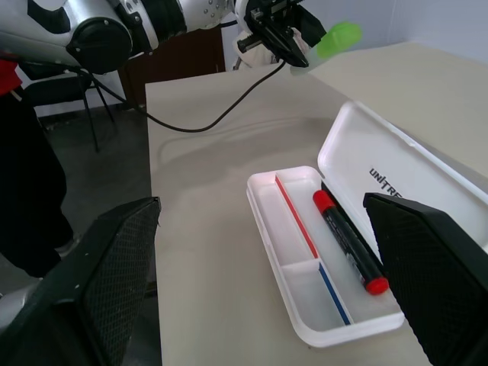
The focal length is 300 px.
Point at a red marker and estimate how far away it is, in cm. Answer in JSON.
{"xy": [371, 278], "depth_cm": 23.7}
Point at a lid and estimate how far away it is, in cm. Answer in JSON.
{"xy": [367, 155], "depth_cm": 29.0}
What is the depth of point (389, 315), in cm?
21.1
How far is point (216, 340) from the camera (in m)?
0.224
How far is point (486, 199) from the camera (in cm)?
18.6
